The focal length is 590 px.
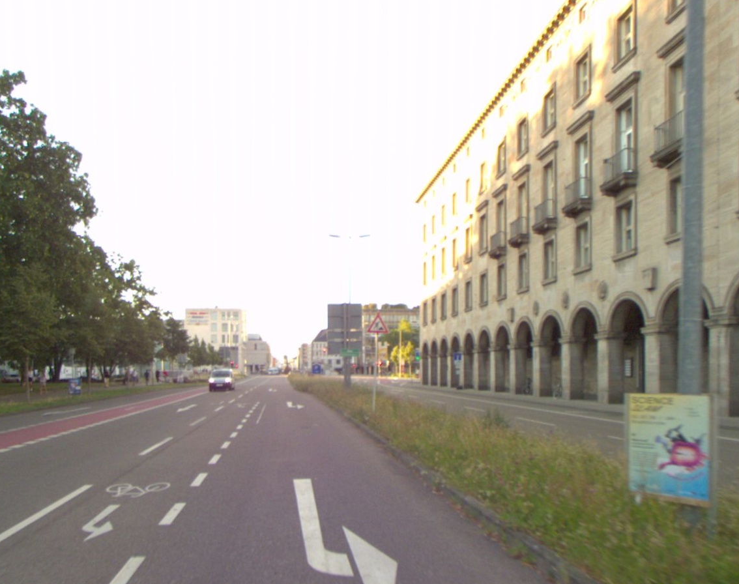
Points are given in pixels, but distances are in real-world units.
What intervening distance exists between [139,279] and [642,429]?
216 ft

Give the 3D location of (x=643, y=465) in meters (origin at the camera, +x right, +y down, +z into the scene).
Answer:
(2.27, 1.51, 5.33)

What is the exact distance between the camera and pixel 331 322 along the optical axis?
110 feet

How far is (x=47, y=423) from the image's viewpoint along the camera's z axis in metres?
18.4

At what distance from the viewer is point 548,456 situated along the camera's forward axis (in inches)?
360

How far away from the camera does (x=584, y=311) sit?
104 feet

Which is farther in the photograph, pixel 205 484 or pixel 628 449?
pixel 205 484

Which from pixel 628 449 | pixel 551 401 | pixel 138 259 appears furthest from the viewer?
pixel 138 259

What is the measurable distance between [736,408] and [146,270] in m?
57.5

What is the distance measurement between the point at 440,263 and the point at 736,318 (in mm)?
37517

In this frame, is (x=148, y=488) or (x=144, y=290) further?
(x=144, y=290)

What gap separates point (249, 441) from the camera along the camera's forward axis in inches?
514

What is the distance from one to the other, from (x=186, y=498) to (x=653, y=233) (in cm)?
2360

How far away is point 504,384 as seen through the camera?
1680 inches

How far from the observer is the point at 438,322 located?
58.4m

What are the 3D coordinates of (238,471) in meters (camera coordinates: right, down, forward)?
(-2.22, 2.95, 9.27)

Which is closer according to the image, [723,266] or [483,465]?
[483,465]

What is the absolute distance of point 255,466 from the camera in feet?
31.5

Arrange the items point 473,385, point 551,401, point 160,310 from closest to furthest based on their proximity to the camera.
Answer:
point 551,401 → point 473,385 → point 160,310

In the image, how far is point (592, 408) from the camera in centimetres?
2647

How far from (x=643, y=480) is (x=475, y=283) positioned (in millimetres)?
43099

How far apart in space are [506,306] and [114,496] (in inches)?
1429

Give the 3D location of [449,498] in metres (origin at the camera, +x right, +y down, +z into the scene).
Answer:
(0.85, 2.34, 6.64)
